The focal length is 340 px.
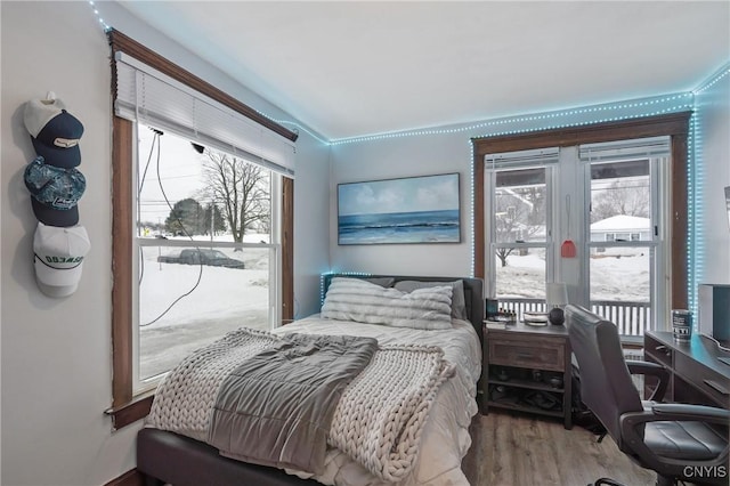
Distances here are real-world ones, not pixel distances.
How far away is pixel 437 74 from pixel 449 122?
974mm

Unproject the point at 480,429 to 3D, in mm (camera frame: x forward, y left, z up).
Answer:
(2473, -841, -1355)

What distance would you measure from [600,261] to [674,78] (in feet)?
4.81

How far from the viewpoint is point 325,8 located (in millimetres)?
1729

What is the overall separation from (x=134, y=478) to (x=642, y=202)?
13.3ft

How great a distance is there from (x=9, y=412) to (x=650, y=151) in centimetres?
422

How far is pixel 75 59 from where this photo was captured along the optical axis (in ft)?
5.09

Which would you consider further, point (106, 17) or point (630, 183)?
point (630, 183)

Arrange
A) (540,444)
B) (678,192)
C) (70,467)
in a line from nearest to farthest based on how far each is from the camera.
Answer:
(70,467) → (540,444) → (678,192)

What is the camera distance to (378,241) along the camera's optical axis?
11.8ft

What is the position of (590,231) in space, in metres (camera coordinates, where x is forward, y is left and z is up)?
(2.99, -1.98, 0.11)

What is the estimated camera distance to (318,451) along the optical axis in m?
1.29

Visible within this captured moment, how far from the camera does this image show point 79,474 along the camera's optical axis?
1537mm

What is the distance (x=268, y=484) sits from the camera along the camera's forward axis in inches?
54.4

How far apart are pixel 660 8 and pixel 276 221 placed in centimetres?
282

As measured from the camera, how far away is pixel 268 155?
276cm

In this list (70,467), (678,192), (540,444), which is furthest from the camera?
(678,192)

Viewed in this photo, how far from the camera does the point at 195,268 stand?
7.34 ft

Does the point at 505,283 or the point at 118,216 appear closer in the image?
the point at 118,216

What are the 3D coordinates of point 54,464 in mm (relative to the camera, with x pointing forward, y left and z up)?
(1443, 1319, -941)

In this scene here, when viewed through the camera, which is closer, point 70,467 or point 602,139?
point 70,467

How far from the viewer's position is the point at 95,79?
5.34ft
